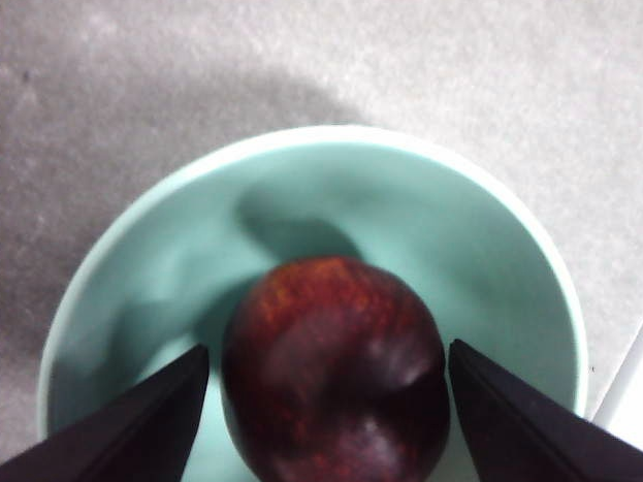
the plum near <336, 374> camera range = 9.8 centimeters.
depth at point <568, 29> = 16.2 centimeters.
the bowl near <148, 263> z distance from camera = 11.5 centimeters.
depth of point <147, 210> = 9.4 centimeters.
